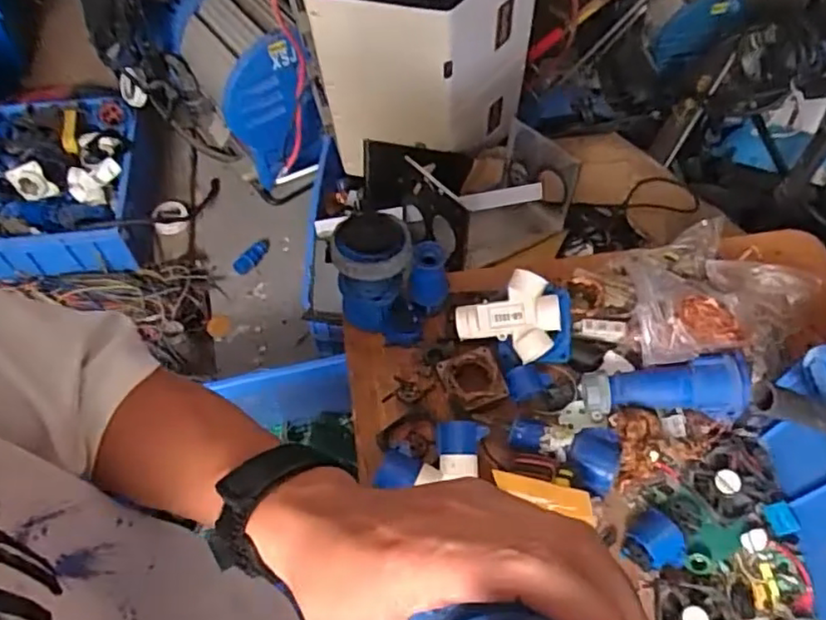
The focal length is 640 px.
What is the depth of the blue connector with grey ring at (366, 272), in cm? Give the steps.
Opposite edges: (372, 212), (373, 333)
Real size ~ 17.8 cm
Size in pixels = sqrt((373 - 372)**2 + (333 - 212)**2) = 121 px
Depth = focal length * real size / size in pixels = 640 * 17.8 / 121 = 94.1 cm
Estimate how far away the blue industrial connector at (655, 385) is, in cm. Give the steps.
Opposite edges: (578, 386), (752, 386)
Real size ~ 23.4 cm
Size in pixels = 752 - 578 = 174 px
Depth = focal length * real size / size in pixels = 640 * 23.4 / 174 = 86.1 cm
